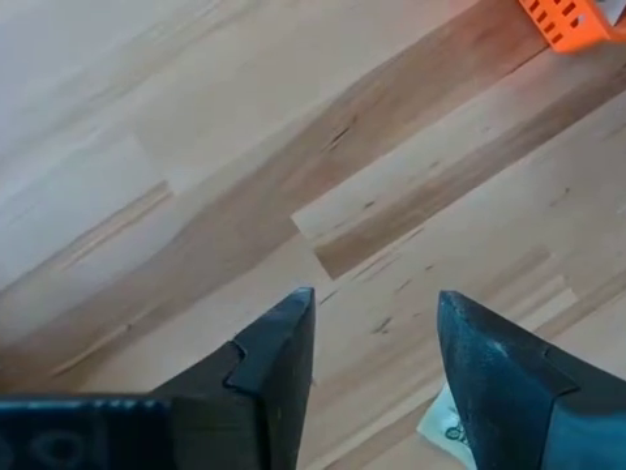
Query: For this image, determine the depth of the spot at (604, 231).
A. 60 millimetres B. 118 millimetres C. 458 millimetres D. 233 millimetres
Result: D
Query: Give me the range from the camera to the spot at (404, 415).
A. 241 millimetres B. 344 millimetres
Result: A
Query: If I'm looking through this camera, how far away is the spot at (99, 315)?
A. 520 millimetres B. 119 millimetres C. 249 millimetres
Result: C
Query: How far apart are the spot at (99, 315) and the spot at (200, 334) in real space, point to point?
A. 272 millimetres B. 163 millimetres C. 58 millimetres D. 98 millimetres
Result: C
